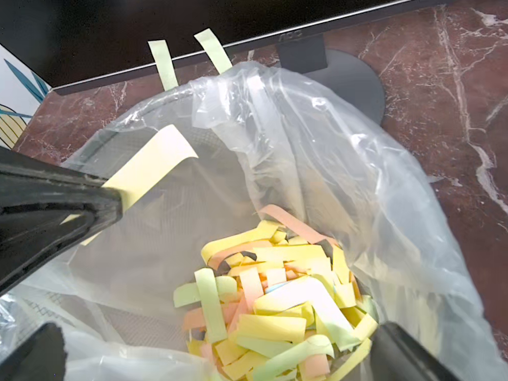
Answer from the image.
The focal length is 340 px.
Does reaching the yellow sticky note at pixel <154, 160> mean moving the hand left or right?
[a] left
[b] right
a
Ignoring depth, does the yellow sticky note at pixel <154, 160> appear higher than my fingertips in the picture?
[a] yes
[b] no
a
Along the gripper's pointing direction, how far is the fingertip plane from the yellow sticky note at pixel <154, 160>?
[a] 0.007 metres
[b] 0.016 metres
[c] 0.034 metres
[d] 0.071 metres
d
